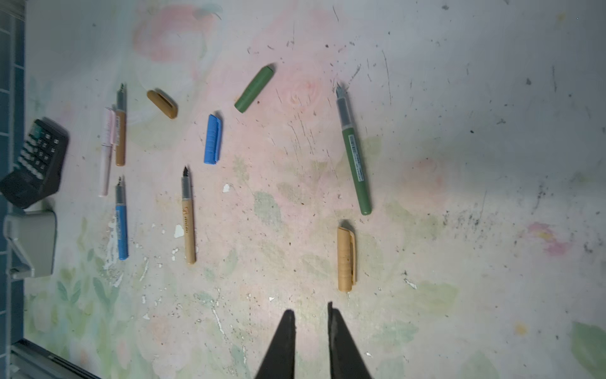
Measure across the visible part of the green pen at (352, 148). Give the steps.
True size ≈ 12.2 cm
Edges: (339, 86), (366, 214)
Apparent size = sqrt((366 - 339)^2 + (214 - 86)^2) = 131 px
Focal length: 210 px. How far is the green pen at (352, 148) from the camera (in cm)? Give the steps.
Distance from the camera = focal length * true size / apparent size = 210 * 12.2 / 131 = 19.6 cm
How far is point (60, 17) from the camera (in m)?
0.42
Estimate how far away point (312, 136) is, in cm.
23.1
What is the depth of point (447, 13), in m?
0.19
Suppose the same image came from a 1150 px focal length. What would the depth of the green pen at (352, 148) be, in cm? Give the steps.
Distance from the camera = focal length * true size / apparent size = 1150 * 12.2 / 131 = 107.1 cm
